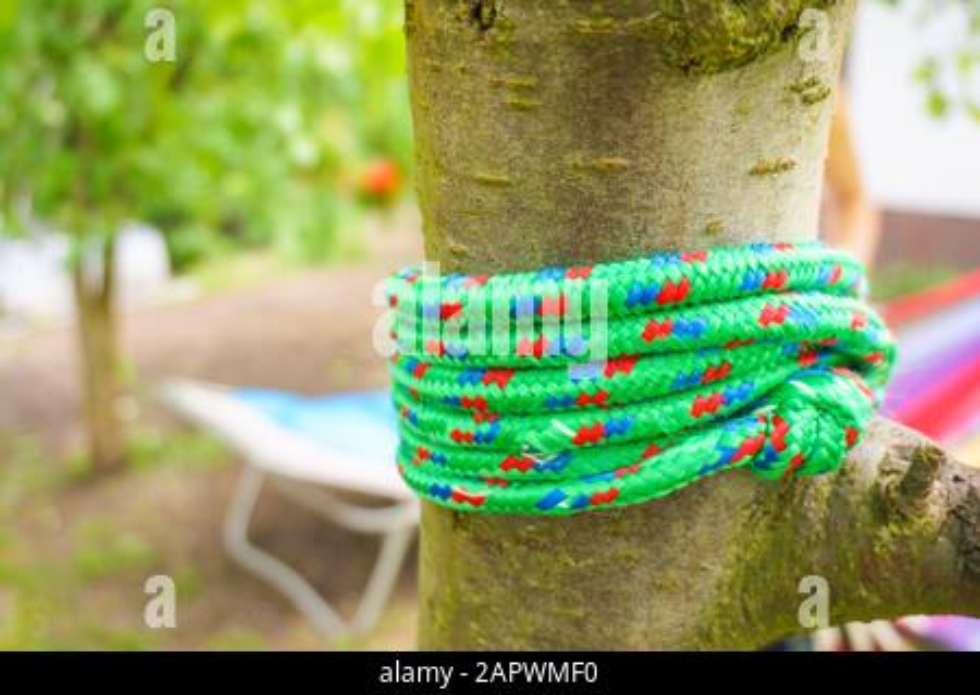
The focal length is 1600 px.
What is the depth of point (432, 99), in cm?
177.3
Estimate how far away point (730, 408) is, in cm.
178.6
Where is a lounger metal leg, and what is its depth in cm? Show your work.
Pixel: (268, 561)
Endpoints: (234, 497), (327, 635)
Apparent size = √((327 − 234)² + (635 − 497)²) = 166 px
Physical size ≈ 37.0 cm
Distance from the camera = focal length × physical size ÷ apparent size = 1600 × 37.0 ÷ 166 = 356.6 cm
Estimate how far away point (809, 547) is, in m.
1.81
